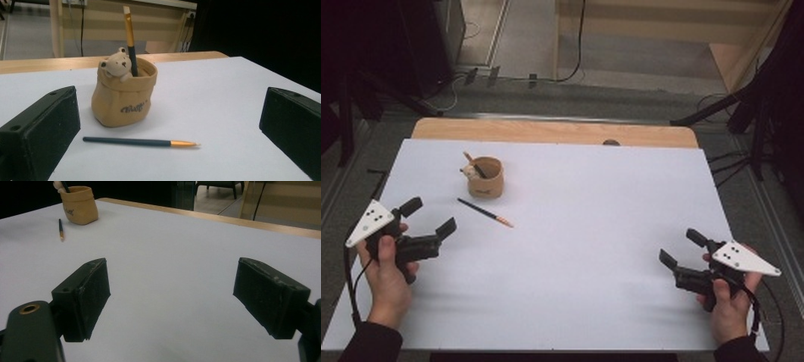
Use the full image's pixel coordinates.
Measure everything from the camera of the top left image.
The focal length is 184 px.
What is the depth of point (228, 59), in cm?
61.4
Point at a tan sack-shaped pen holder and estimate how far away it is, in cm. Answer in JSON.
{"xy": [123, 95], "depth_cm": 22.3}
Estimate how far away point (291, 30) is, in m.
1.006
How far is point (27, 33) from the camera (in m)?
2.345
